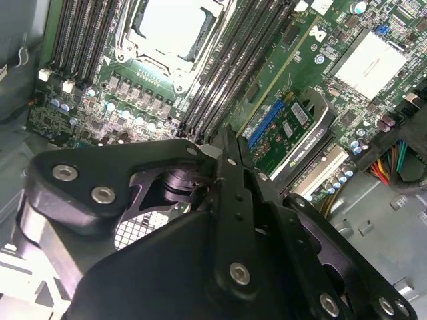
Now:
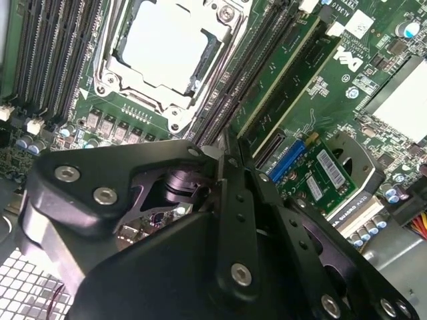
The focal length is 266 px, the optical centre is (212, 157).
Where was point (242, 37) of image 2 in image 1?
[232, 13]
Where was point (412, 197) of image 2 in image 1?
[371, 147]
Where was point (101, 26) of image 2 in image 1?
[123, 5]
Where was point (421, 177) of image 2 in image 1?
[379, 132]
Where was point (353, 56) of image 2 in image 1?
[319, 29]
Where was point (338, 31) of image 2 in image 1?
[303, 7]
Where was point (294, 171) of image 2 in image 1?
[274, 122]
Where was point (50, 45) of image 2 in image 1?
[82, 20]
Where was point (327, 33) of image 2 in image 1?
[295, 9]
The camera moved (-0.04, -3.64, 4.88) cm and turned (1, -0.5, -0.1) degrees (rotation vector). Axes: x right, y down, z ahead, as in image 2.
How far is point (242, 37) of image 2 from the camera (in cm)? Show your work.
Match in image 1: (232, 13)
Lens distortion: small
Without the rotation = (232, 13) rotated by (-1, 0.5, 0.1) degrees = (234, 19)
Disparity in y = 19 − 37 = -18 px
Pixels from centre = 19 − 157 = -138 px
Depth = (focal length × move down − pixels from centre × move ahead) / disparity = (266 × (-3.64) − (-138) × 4.88) / (-18) = (-968.24 − (-673.44)) / (-18) = -294.8 / (-18) = 16.4 cm
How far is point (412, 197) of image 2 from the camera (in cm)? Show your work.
Match in image 1: (371, 147)
Lens distortion: small
Without the rotation = (371, 147) rotated by (-1, 0.5, 0.1) degrees = (374, 152)
Disparity in y = 152 − 197 = -45 px
Pixels from centre = 152 − 157 = -5 px
Depth = (focal length × move down − pixels from centre × move ahead) / disparity = (266 × (-3.64) − (-5) × 4.88) / (-45) = (-968.24 − (-24.4)) / (-45) = -943.84 / (-45) = 21.0 cm
